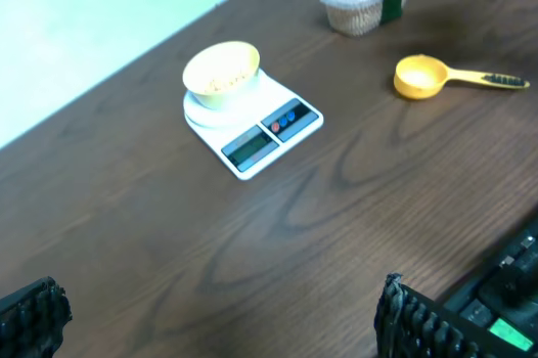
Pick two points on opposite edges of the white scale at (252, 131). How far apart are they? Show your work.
Real span ≈ 15.1 cm
Edges: (207, 144), (283, 87)
Apparent span = √((283 − 207)² + (144 − 87)²) = 95 px
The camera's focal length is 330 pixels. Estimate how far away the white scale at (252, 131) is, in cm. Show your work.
Distance = focal length × real span ÷ apparent span = 330 × 15.1 ÷ 95 = 52.5 cm
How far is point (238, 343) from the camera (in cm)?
34.6
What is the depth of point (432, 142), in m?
0.41
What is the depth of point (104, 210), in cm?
51.7
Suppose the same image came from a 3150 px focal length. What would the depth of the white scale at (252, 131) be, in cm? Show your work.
Distance = focal length × real span ÷ apparent span = 3150 × 15.1 ÷ 95 = 500.7 cm
